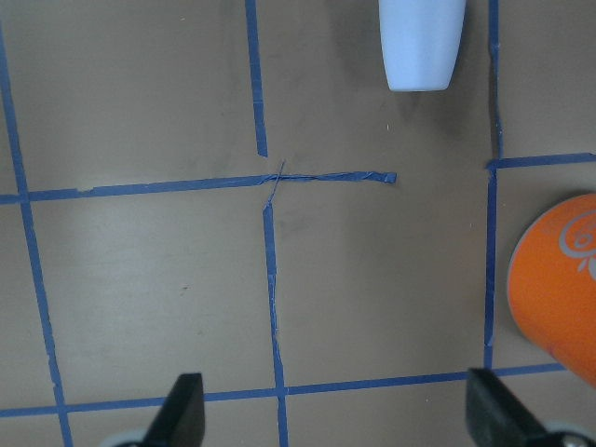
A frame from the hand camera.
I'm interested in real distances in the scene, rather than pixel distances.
| Euclidean distance point (318, 115) to point (537, 132) | 22.8cm. |
| point (537, 132) depth estimate | 44.6cm. |
| point-to-point distance point (432, 128)–point (408, 104) | 3.5cm. |
| viewer distance to point (432, 128) | 44.1cm. |
| point (408, 104) range from camera | 43.6cm. |
| distance camera to point (60, 328) | 46.2cm. |
| point (318, 115) depth value | 43.4cm. |
| range to point (96, 328) | 46.4cm. |
